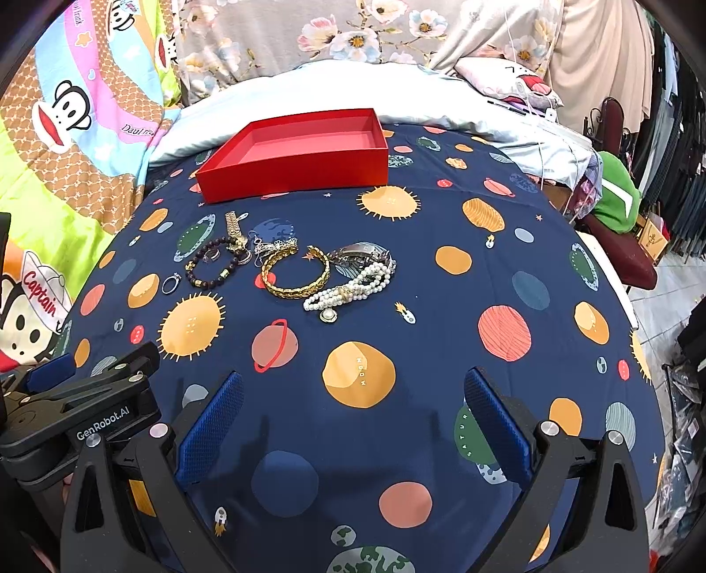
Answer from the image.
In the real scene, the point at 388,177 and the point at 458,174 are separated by 0.105 m, point to point.
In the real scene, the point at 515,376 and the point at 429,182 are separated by 0.255 m, point to point.
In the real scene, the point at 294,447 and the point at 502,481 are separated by 0.131 m, point to point.
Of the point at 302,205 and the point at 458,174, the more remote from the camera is the point at 458,174.
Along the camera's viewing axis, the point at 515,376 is 0.164 m out.
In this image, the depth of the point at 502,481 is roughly 0.121 m.
